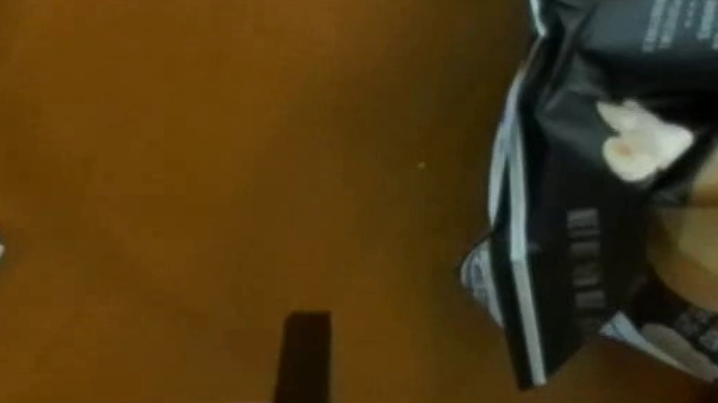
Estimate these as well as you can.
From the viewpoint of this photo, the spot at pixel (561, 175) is 7.0 in away.
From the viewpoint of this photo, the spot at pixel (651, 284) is 8.0 in away.
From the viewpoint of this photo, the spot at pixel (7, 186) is 6.7 in away.
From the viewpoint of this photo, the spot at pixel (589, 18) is 7.1 in away.
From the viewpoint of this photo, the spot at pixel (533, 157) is 7.1 in away.
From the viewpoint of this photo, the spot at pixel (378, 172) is 7.8 in away.
